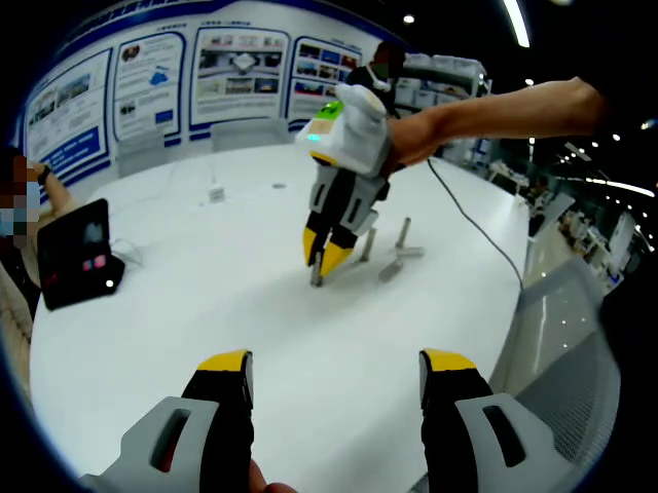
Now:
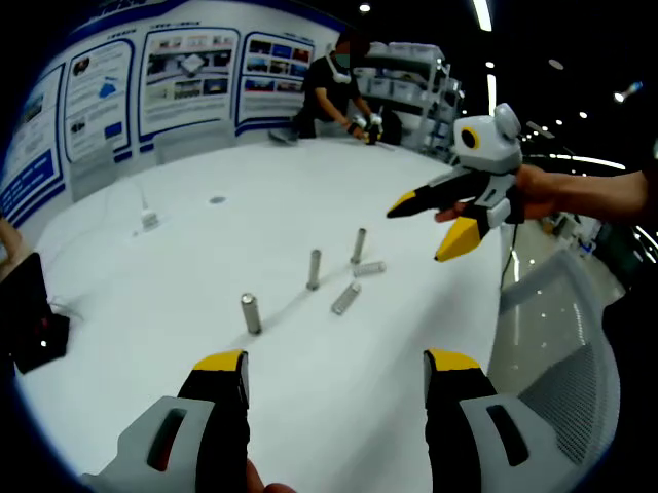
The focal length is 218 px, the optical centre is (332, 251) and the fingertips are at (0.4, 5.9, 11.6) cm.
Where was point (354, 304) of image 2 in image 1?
[397, 276]
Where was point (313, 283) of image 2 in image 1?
[365, 257]
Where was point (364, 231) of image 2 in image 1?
[409, 220]
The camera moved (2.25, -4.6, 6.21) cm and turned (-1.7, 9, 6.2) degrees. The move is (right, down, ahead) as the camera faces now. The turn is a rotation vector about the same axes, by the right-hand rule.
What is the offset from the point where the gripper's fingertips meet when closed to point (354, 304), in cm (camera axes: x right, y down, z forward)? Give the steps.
In image 1: (397, 276)
Lens distortion: small
Corrected for the turn = (397, 276) rotated by (1.7, -9, -6.2) degrees = (363, 264)
Shift in y = 264 - 304 = -40 px
Pixels from centre = 264 - 251 = 13 px
Depth = (focal length * move down - pixels from centre * move ahead) / shift = (218 * (-4.6) - 13 * 6.21) / (-40) = (-1002.8 - 80.73) / (-40) = -1083.53 / (-40) = 27.1 cm
Right of the camera = (x - centre x) * depth / focal length = (354 - 332) * 27.1 / 218 = 2.7 cm
Down from the camera = (y - centre y) * depth / focal length = (304 - 251) * 27.1 / 218 = 6.6 cm
Offset = (right, down, depth) - fingertips = (2.7, 6.6, 27.1) - (0.4, 5.9, 11.6) = (2.3, 0.7, 15.5) cm
Between the fingers? no
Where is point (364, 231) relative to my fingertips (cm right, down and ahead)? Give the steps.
In image 1: (409, 220)
Lens distortion: too large to triangulate
Depth by eye ~ 30.3 cm
Right of the camera = (x - centre x) * depth / focal length = (364 - 332) * 30.3 / 218 = 4.4 cm
Down from the camera = (y - centre y) * depth / focal length = (231 - 251) * 30.3 / 218 = -2.8 cm
Offset = (right, down, depth) - fingertips = (4.4, -2.8, 30.3) - (0.4, 5.9, 11.6) = (4.0, -8.7, 18.7) cm
Between the fingers? no
